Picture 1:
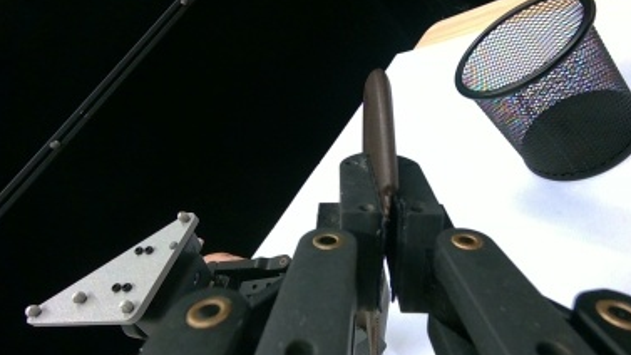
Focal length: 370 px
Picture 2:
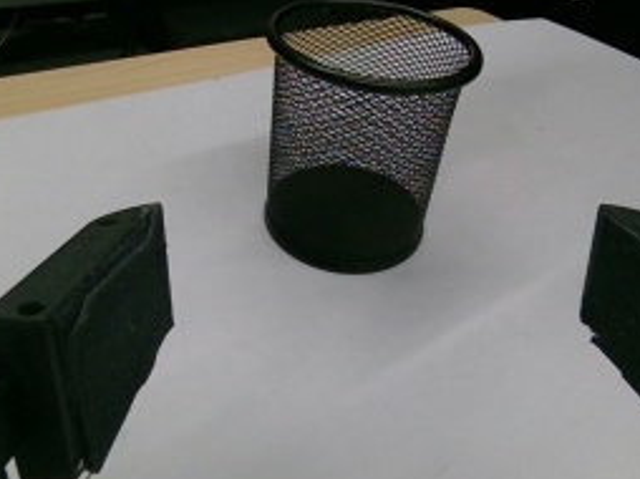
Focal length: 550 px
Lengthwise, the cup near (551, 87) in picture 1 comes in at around 5.0 inches.
